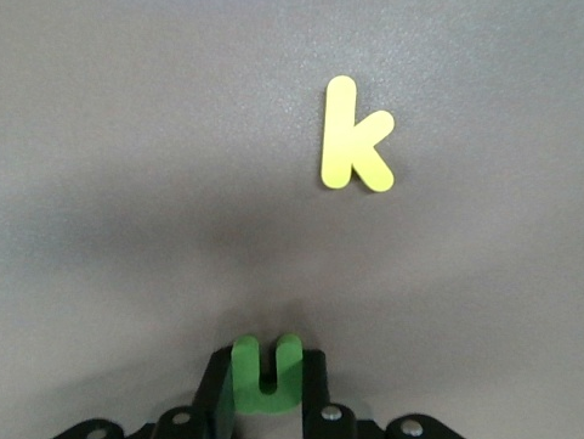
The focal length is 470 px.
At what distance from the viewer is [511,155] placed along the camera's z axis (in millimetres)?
148

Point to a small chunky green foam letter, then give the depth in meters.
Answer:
[267,401], 0.149 meters

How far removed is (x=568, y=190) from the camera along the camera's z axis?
0.492 ft

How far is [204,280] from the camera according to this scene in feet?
0.50

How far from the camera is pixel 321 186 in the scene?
0.490ft

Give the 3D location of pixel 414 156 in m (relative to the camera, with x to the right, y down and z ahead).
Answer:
(0.039, -0.020, 0.148)

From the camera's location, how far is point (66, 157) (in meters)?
0.15

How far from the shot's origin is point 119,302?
0.15 metres

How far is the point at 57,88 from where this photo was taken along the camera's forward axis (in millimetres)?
145

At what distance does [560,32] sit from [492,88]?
1.06 inches

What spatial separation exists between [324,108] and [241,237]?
49 mm

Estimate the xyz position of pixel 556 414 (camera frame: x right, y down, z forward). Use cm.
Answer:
(9.1, 6.7, 16.1)

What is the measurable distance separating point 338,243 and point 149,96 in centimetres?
7.5

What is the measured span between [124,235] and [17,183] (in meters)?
0.04

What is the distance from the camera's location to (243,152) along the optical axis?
14.8cm
